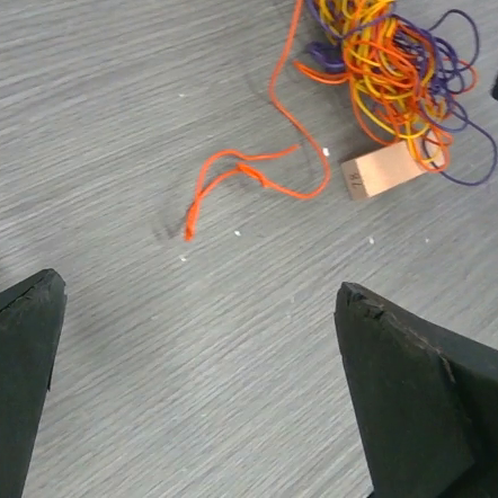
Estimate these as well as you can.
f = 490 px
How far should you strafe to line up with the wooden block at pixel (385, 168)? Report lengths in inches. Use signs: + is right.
4.4
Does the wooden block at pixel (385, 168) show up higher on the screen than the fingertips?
yes
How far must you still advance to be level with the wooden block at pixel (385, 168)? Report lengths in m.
0.136
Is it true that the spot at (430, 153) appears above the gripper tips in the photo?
yes
